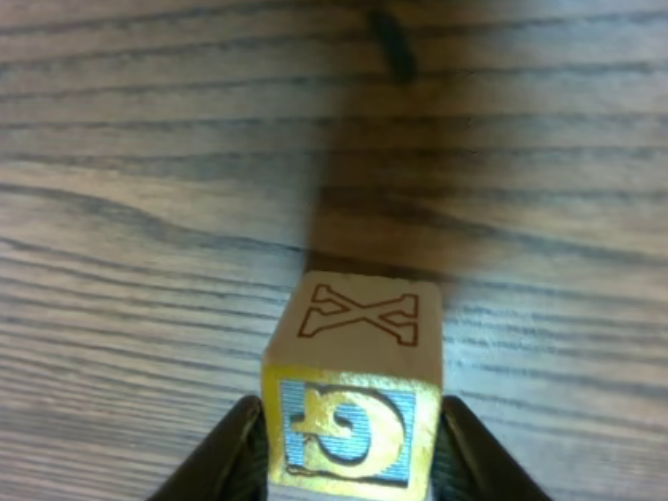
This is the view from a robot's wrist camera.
(1) Looking at the picture, what's the actual width of the yellow-faced block at 351,359?
Solution: About 2.9 cm
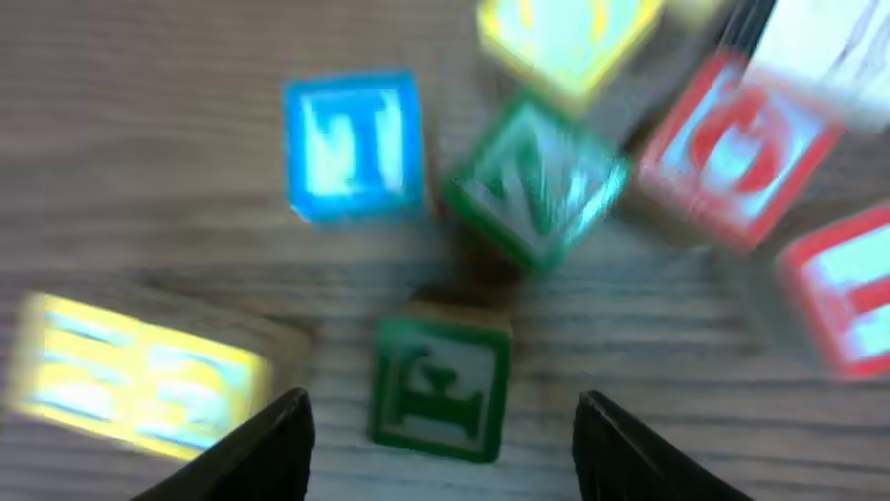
(2) Looking at the picture, what's the actual width of the red-faced block at 737,148?
Solution: About 3.0 cm
